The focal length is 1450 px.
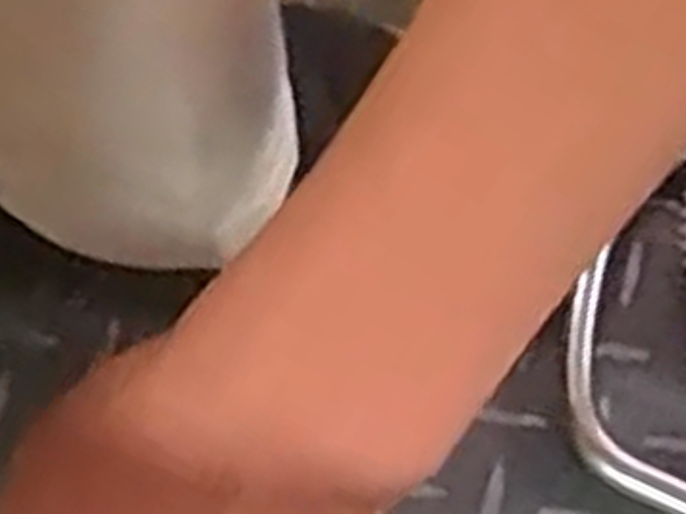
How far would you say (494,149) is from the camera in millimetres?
266

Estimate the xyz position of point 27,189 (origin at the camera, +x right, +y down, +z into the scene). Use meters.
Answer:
(-0.080, -0.018, 0.381)

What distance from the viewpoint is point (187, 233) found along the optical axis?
365mm

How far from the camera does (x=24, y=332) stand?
48.6cm

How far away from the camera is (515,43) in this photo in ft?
0.863

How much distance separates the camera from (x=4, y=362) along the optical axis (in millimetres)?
486

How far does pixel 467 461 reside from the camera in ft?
1.491

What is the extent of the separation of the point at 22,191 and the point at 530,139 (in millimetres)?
168

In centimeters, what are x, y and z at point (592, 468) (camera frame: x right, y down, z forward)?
(7.5, 6.4, 43.8)

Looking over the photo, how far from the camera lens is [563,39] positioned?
0.259 meters

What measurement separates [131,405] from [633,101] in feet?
0.361

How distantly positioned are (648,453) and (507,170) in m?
0.196

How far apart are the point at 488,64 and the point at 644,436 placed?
210mm

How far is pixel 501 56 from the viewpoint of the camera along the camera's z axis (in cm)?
26.4

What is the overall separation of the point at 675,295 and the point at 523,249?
0.209 meters

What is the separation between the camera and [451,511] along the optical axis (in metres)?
0.449

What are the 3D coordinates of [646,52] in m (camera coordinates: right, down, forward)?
(0.054, -0.037, 0.256)
